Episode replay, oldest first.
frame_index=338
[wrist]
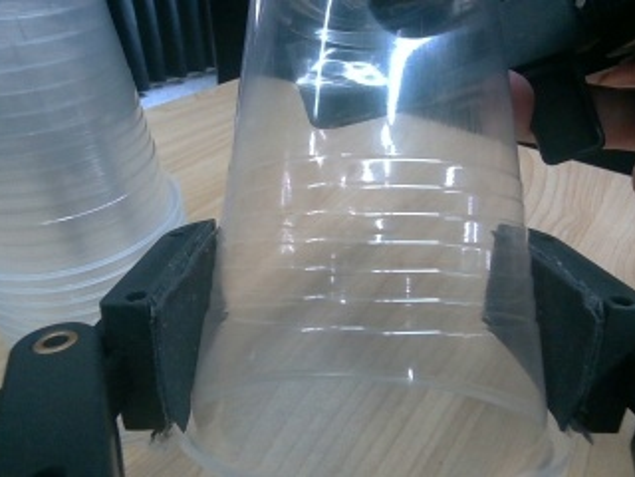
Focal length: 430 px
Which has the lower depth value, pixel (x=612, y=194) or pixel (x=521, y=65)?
Pixel (x=521, y=65), it seems.
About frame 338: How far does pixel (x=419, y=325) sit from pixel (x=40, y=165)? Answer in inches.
Looks like 4 inches.
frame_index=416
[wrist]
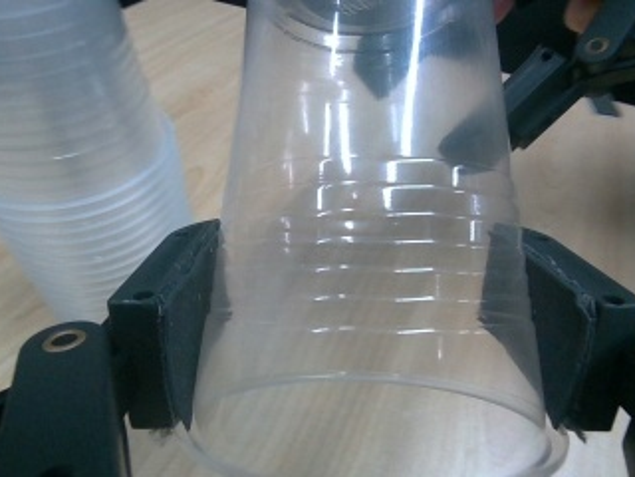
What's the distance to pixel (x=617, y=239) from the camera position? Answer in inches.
Somewhere near 11 inches.
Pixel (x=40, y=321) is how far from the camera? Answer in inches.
About 8 inches.
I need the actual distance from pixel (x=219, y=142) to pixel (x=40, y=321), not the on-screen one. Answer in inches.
They're about 7 inches apart.
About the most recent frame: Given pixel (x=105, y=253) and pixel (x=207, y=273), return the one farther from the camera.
Pixel (x=105, y=253) is further.
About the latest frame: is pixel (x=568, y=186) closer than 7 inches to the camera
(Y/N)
N.
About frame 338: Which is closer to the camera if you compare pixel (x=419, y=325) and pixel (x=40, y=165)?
It looks like pixel (x=419, y=325) is nearer.
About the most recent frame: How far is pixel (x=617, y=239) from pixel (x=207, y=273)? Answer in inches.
11 inches or so.
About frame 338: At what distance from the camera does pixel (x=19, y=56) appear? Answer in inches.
Somewhere near 4 inches.
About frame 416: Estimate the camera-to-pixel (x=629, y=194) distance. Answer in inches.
Around 12 inches.
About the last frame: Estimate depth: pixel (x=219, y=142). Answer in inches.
Depth: 13 inches.
